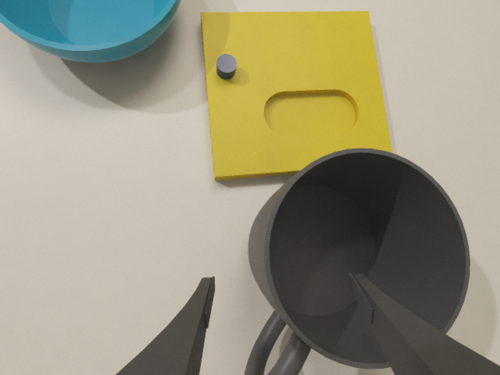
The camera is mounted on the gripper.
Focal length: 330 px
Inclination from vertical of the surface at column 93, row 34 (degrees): 90
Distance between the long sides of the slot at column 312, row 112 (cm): 3.1
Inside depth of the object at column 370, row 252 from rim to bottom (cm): 7.5
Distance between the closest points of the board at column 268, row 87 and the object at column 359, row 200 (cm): 0.7
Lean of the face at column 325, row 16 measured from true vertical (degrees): 90
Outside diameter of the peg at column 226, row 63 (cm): 1.3
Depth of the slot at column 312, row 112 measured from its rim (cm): 0.6
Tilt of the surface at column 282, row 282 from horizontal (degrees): 0
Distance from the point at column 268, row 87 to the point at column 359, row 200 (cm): 9.4
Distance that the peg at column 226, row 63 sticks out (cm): 0.9
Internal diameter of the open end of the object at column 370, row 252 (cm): 8.7
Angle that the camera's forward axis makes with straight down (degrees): 12
